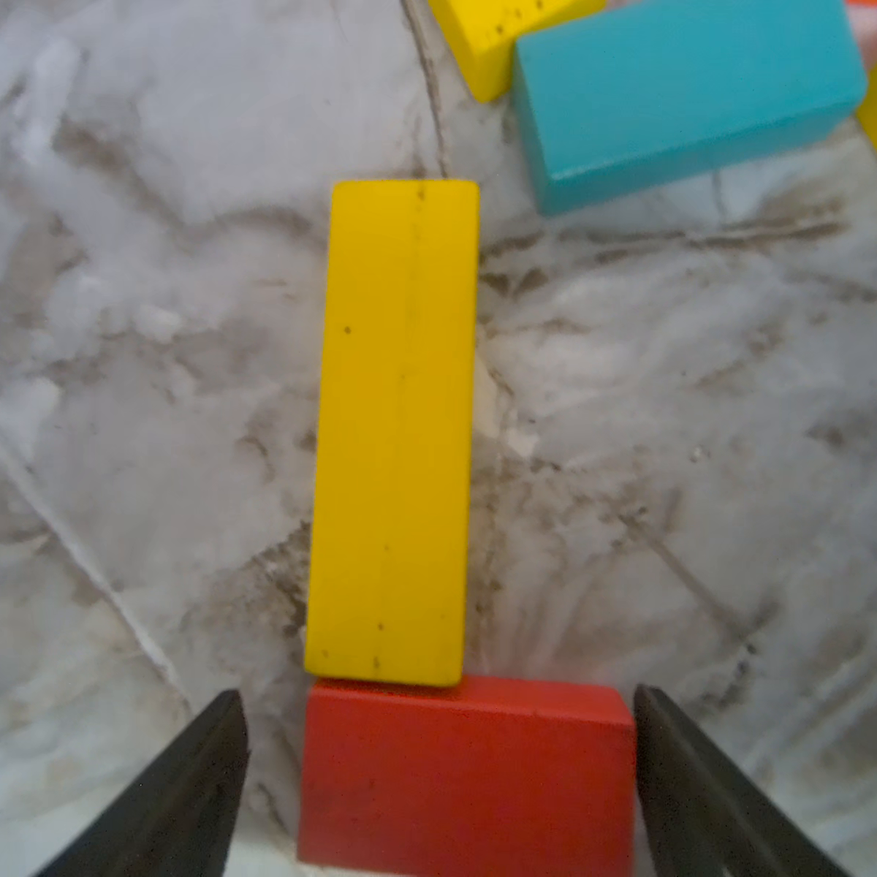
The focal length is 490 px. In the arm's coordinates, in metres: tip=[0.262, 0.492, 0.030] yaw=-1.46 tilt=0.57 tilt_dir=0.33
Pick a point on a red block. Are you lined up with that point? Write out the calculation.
Red block: at (478, 777)
Where the gripper would land: (444, 717)
Gap right in the picture ≈ 0.007 m
Gap up in the picture ≈ -0.007 m
Picture right, in the arm's axes = (cos(yaw), sin(yaw)) = (cos(-1.46), sin(-1.46)) = (0.111, -0.994)
Picture up, in the arm's axes = (-sin(yaw), cos(yaw)) = (0.994, 0.111)
Move = gap right · picture right + gap up · picture up = 0.007 · (0.111, -0.994) + (-0.007) · (0.994, 0.111) = (-0.006, -0.008) m
Goal = tip + move = (0.262, 0.492) + (-0.006, -0.008) = (0.256, 0.484) m
Distance to move = √((-0.006)² + (-0.008)²) = 0.010 m
Lined up (within 0.02 m)? 0.010 < 0.02, so yes
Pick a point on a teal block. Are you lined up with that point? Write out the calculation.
Teal block: at (658, 89)
Where the gripper would land: (444, 717)
Gap right in the picture ≈ 0.041 m
Gap up in the picture ≈ 0.112 m
Picture right, in the arm's axes = (cos(yaw), sin(yaw)) = (cos(-1.46), sin(-1.46)) = (0.111, -0.994)
Picture up, in the arm's axes = (-sin(yaw), cos(yaw)) = (0.994, 0.111)
Move = gap right · picture right + gap up · picture up = 0.041 · (0.111, -0.994) + 0.112 · (0.994, 0.111) = (0.116, -0.028) m
Goal = tip + move = (0.262, 0.492) + (0.116, -0.028) = (0.378, 0.464) m
Distance to move = √(0.116² + (-0.028)²) = 0.119 m
Lined up (within 0.02 m)? 0.119 ≥ 0.02, so no
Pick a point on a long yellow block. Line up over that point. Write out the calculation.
Long yellow block: at (483, 44)
Where the gripper would land: (444, 717)
Gap right in the picture ≈ 0.008 m
Gap up in the picture ≈ 0.123 m
Picture right, in the arm's axes = (cos(yaw), sin(yaw)) = (cos(-1.46), sin(-1.46)) = (0.111, -0.994)
Picture up, in the arm's axes = (-sin(yaw), cos(yaw)) = (0.994, 0.111)
Move = gap right · picture right + gap up · picture up = 0.008 · (0.111, -0.994) + 0.123 · (0.994, 0.111) = (0.123, 0.006) m
Goal = tip + move = (0.262, 0.492) + (0.123, 0.006) = (0.385, 0.498) m
Distance to move = √(0.123² + 0.006²) = 0.123 m
Lined up to begin with (within 0.02 m)? 0.123 ≥ 0.02, so no
